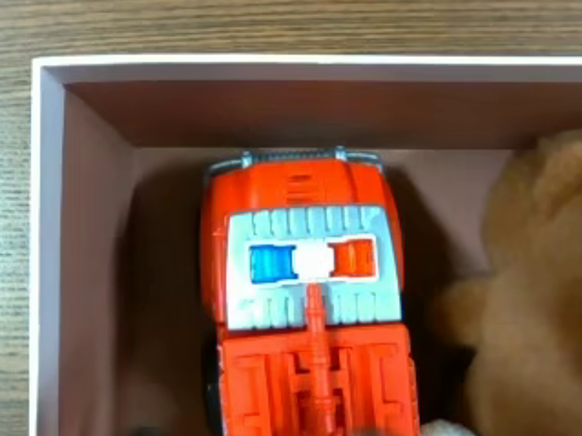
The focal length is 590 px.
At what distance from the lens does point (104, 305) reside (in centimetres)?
16.0

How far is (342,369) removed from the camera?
0.131 meters

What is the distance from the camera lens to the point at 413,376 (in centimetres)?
13.7

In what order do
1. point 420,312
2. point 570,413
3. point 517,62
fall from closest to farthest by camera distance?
point 517,62 → point 570,413 → point 420,312

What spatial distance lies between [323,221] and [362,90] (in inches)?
1.22

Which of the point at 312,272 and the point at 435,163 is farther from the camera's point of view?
the point at 435,163

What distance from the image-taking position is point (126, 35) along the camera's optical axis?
208mm

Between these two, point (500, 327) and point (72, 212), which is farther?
point (500, 327)

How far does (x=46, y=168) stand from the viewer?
117mm

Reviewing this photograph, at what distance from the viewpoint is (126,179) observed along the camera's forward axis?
0.193m

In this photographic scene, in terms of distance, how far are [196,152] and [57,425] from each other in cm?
11.0

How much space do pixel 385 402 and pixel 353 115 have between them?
7.4 centimetres

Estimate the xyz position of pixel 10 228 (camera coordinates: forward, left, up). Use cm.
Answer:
(20.2, 9.8, -0.4)

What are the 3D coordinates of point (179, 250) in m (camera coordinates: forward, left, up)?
(0.203, 0.039, -0.011)

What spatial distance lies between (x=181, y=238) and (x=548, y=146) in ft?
0.387

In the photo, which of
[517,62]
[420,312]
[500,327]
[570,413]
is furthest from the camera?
[420,312]

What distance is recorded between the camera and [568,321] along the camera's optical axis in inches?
5.77

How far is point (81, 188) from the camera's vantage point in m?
0.135

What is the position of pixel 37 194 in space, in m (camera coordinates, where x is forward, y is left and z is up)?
(0.115, 0.050, 0.005)

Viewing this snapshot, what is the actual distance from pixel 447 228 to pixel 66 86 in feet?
0.442

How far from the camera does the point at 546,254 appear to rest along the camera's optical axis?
0.155 metres

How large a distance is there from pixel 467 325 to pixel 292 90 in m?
0.091
